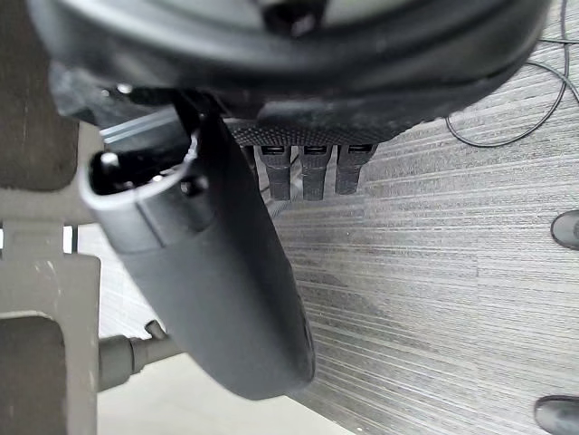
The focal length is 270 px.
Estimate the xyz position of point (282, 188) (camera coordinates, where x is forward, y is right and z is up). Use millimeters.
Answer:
(169, -7, 20)

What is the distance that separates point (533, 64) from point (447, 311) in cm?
48.5

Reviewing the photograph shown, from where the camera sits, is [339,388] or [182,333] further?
[339,388]

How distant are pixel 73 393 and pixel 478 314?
63.4 cm

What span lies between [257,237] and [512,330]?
62.1cm

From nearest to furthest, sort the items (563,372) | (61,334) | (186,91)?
(186,91)
(61,334)
(563,372)

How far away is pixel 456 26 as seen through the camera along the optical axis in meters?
0.042

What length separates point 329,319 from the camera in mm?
751

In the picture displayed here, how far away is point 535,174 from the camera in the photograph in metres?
0.475

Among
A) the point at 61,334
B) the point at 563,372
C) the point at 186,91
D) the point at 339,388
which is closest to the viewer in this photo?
the point at 186,91

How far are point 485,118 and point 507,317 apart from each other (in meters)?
0.377

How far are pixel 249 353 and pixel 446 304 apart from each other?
2.000 ft

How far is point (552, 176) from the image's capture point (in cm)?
46.0

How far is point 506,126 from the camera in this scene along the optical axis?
502 mm

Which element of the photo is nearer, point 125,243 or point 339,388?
point 125,243

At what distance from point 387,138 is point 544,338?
59.1 cm

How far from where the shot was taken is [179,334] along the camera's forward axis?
68mm

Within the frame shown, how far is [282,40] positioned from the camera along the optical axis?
41mm

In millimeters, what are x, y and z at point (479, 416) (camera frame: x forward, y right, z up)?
(521, 360, -377)

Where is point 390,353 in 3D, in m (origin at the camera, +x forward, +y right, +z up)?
(0.639, 0.227, -0.310)

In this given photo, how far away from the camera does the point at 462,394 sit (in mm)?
540

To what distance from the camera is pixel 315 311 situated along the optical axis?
0.782 metres

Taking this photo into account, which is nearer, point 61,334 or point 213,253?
point 213,253
